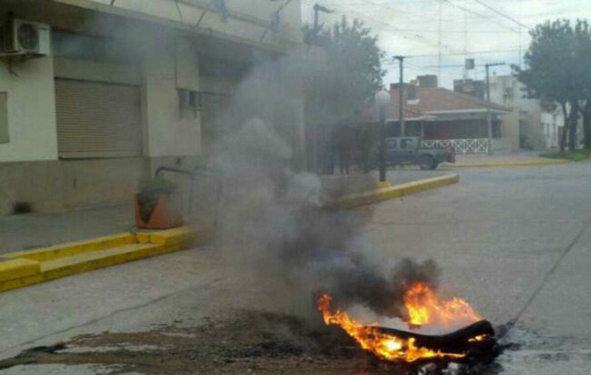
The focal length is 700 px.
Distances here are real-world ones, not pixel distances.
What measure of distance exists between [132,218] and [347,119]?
616cm

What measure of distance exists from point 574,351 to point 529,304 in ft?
4.14

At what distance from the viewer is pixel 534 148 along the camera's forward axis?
54000 mm

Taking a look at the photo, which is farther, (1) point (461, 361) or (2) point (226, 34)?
(2) point (226, 34)

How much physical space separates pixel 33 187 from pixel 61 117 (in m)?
1.27

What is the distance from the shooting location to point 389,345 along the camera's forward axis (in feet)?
14.3

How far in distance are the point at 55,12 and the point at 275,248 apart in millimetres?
5668

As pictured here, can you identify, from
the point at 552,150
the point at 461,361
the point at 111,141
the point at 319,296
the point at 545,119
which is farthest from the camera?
the point at 545,119

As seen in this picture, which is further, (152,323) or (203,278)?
(203,278)

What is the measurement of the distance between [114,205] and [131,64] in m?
3.71

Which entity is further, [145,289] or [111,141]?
[111,141]

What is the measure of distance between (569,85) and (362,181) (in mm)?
36593

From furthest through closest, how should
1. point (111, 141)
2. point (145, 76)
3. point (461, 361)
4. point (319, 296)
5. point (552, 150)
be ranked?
1. point (552, 150)
2. point (111, 141)
3. point (145, 76)
4. point (319, 296)
5. point (461, 361)

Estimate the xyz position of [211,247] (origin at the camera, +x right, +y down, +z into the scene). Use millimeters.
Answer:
(-995, 709, 8312)

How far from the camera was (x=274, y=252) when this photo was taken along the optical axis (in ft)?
18.9

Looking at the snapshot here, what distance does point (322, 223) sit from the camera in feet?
18.0

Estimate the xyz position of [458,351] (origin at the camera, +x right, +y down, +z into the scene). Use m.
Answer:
(1.00, 1.01, 4.30)

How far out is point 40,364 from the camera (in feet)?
14.5

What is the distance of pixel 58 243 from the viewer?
8.05 metres

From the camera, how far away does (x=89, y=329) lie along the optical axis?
17.1 ft

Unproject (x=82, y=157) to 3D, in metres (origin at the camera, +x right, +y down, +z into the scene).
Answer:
(-3.43, -0.48, 11.30)

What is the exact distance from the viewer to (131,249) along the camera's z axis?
320 inches

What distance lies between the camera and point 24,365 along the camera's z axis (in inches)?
173
